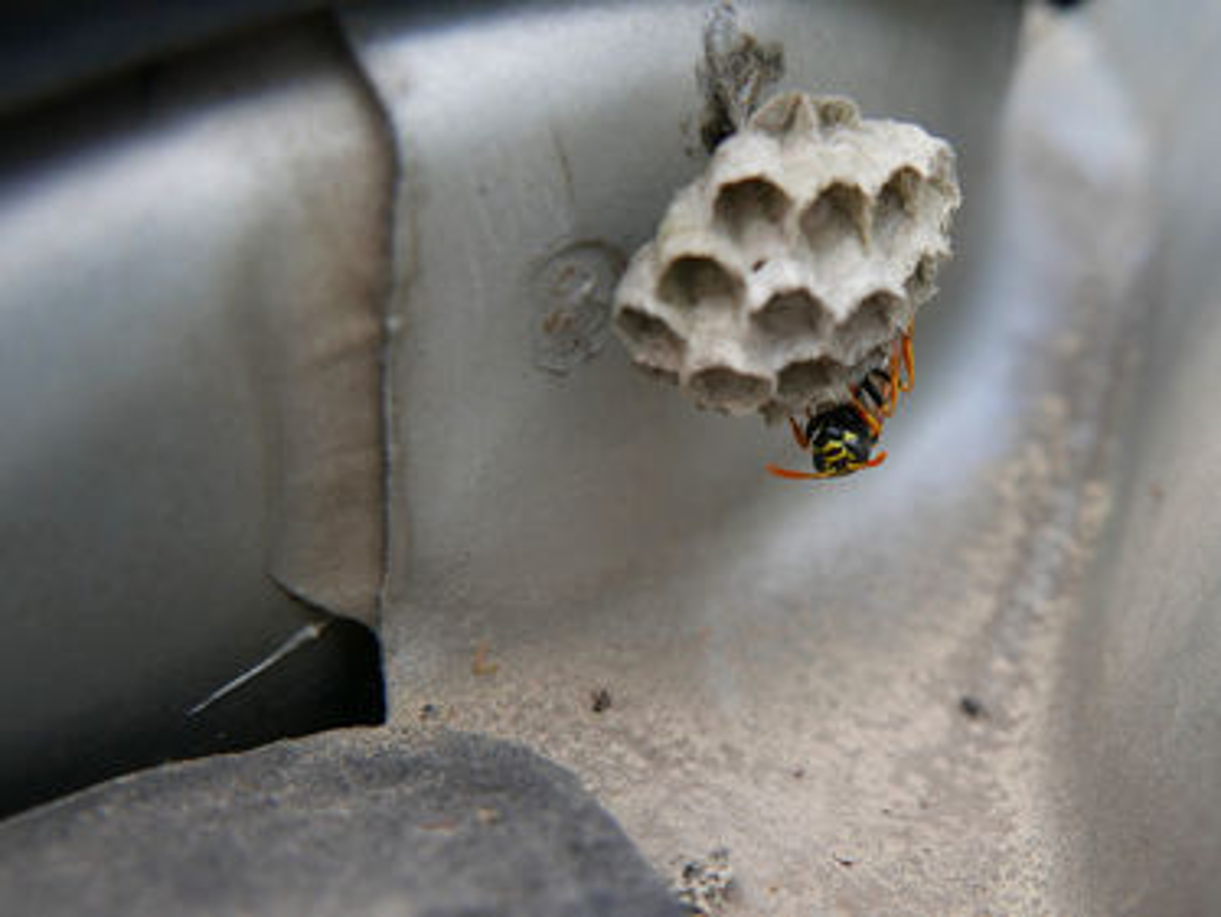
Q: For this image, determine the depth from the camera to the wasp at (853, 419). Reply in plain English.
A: The camera is separated from the wasp at (853, 419) by 108 millimetres.
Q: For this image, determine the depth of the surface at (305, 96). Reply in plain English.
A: The camera is separated from the surface at (305, 96) by 91 millimetres.
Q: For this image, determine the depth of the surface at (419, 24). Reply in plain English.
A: The camera is separated from the surface at (419, 24) by 93 millimetres.
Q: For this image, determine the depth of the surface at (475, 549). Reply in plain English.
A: The camera is separated from the surface at (475, 549) by 105 millimetres.
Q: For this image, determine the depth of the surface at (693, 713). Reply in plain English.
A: The camera is separated from the surface at (693, 713) by 111 millimetres.
